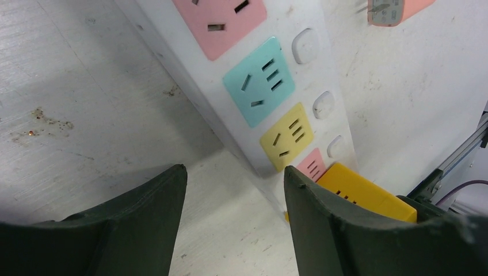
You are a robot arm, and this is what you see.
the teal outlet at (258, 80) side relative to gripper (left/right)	right
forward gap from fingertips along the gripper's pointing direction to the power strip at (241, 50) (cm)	1.8
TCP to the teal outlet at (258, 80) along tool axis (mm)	17
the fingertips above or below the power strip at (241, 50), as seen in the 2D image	below
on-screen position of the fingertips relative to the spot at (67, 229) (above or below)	above
